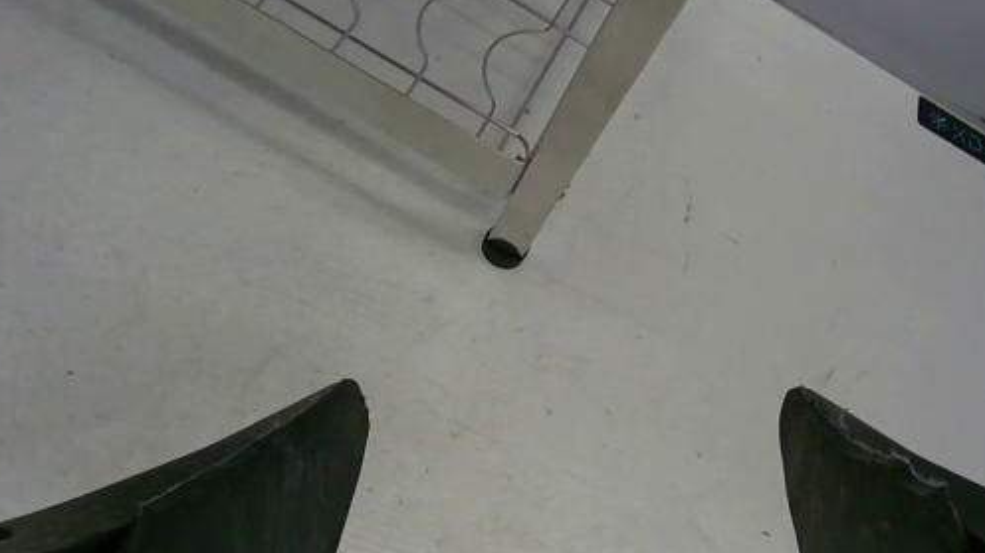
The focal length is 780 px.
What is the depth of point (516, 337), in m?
0.38
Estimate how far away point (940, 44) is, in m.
0.62
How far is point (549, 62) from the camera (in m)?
0.47
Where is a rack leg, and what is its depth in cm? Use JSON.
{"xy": [591, 90], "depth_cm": 30.0}
